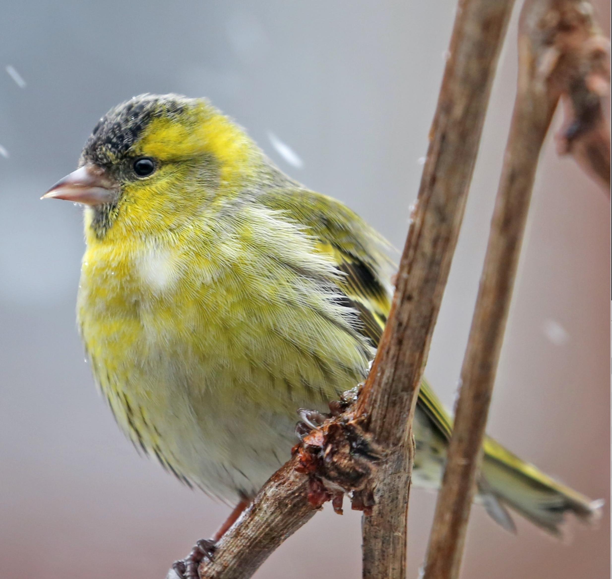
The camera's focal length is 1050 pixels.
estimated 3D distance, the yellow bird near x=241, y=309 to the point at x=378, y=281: 1.3 in.
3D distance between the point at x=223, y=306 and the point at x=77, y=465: 3.1 in.
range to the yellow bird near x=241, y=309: 5.6 in.
